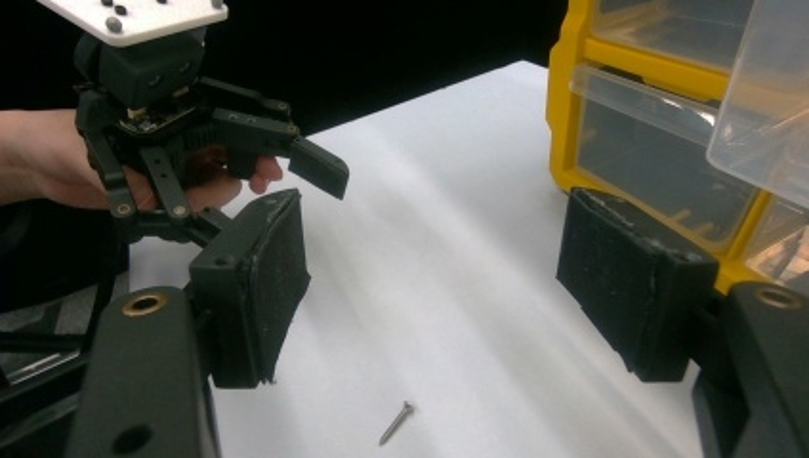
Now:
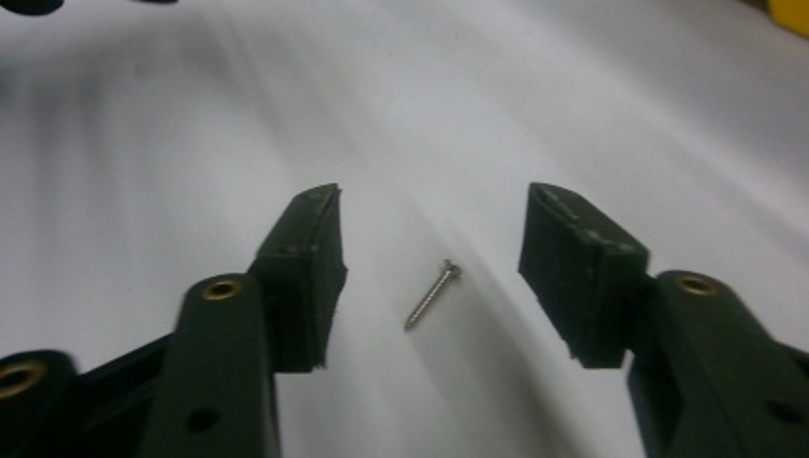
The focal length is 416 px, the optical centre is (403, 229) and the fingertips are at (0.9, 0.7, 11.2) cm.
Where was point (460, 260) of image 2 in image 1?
[415, 400]
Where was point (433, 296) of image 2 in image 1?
[396, 425]
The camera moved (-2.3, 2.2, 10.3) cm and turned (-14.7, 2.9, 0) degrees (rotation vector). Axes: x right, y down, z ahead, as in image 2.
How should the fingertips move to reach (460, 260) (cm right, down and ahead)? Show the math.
In image 1: (415, 400)
Lens distortion: small
Corrected for the turn = (415, 400) rotated by (14.7, -2.9, 0) degrees = (394, 285)
Parallax in x = 394 - 460 = -66 px
Pixels from centre = 394 - 403 = -9 px
Depth = (focal length · move right - pixels from centre · move ahead) / parallax = (416 · (-2.3) - (-9) · 10.3) / (-66) = (-956.8 - (-92.7)) / (-66) = -864.1 / (-66) = 13.1 cm
Right of the camera = (x - centre x) · depth / focal length = (460 - 403) · 13.1 / 416 = 1.8 cm
Down from the camera = (y - centre y) · depth / focal length = (260 - 229) · 13.1 / 416 = 1.0 cm
From the fingertips = (right, down, depth) - fingertips = (1.8, 1.0, 13.1) - (0.9, 0.7, 11.2) = (0.9, 0.3, 1.9) cm
If I closed now, would that point be between the fingertips? no
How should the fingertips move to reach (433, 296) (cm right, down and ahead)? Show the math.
In image 1: (396, 425)
Lens distortion: small
Corrected for the turn = (396, 425) rotated by (14.7, -2.9, 0) degrees = (376, 307)
Parallax in x = 376 - 433 = -57 px
Pixels from centre = 376 - 403 = -27 px
Depth = (focal length · move right - pixels from centre · move ahead) / parallax = (416 · (-2.3) - (-27) · 10.3) / (-57) = (-956.8 - (-278.1)) / (-57) = -678.7 / (-57) = 11.9 cm
Right of the camera = (x - centre x) · depth / focal length = (433 - 403) · 11.9 / 416 = 0.9 cm
Down from the camera = (y - centre y) · depth / focal length = (296 - 229) · 11.9 / 416 = 1.9 cm
From the fingertips = (right, down, depth) - fingertips = (0.9, 1.9, 11.9) - (0.9, 0.7, 11.2) = (0.0, 1.2, 0.7) cm
If I closed now, would that point be between the fingertips? maybe
